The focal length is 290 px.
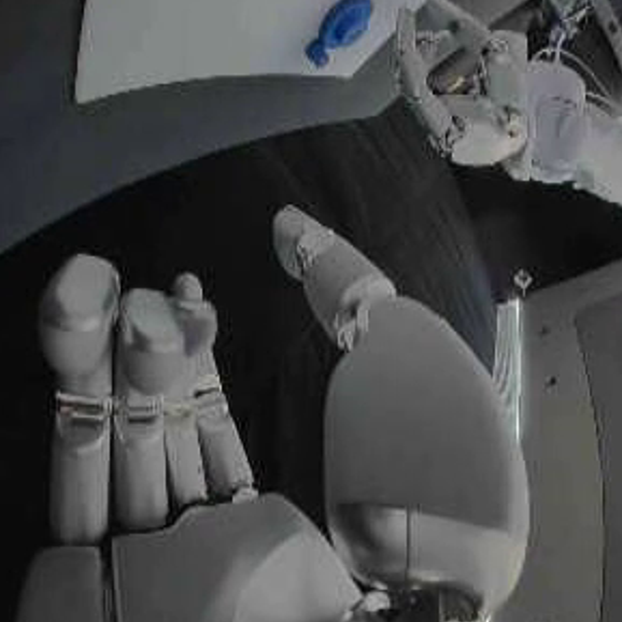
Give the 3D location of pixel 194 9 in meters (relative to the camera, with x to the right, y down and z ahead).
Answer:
(-0.065, -0.154, 0.135)

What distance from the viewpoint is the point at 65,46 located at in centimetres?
9.5

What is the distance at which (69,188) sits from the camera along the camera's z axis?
0.622 feet

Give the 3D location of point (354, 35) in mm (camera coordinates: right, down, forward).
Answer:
(53, -227, 252)

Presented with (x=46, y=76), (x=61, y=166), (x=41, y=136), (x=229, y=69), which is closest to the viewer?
(x=46, y=76)

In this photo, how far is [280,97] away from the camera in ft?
1.141

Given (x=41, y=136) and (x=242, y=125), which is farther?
(x=242, y=125)

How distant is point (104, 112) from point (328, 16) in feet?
0.692

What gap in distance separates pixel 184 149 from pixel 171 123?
0.060 meters

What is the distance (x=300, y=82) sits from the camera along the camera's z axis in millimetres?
344

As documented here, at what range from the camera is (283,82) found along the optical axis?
12.43 inches

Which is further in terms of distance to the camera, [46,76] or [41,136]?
[41,136]

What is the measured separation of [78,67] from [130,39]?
3.3cm

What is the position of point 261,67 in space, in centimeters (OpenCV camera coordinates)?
(-4.1, -19.1, 24.4)

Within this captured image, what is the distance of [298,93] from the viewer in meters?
0.370

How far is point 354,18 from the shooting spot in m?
0.231

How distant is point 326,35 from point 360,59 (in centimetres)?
15.5

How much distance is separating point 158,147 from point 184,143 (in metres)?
0.038

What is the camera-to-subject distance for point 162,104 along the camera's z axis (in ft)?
0.671

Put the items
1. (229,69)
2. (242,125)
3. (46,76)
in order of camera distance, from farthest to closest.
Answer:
1. (242,125)
2. (229,69)
3. (46,76)

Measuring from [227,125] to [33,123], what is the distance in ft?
0.777

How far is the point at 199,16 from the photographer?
0.467ft
